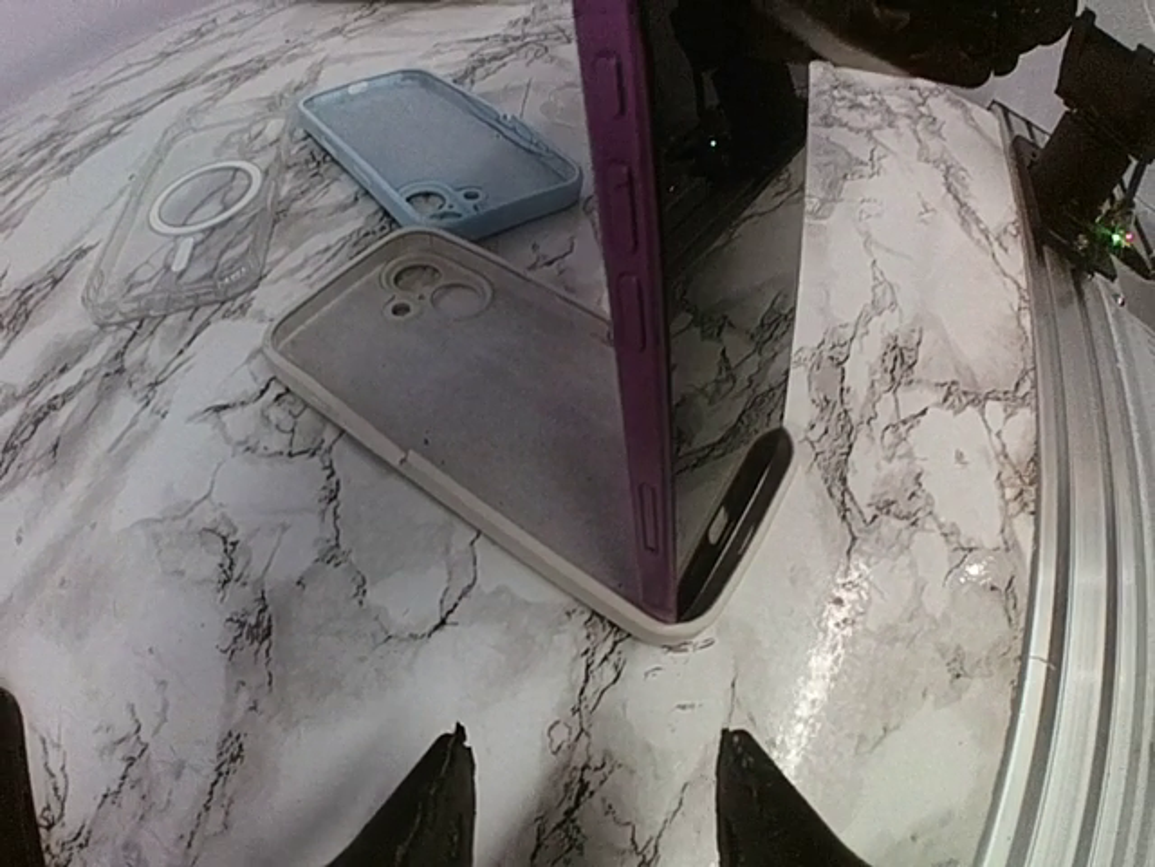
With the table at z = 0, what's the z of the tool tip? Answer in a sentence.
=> To bring its tips level with the table, the hand must descend 34 mm.
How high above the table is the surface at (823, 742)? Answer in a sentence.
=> Relative to the table, the height of the surface at (823, 742) is 0 mm.
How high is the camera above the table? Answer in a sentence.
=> The camera is 140 mm above the table.
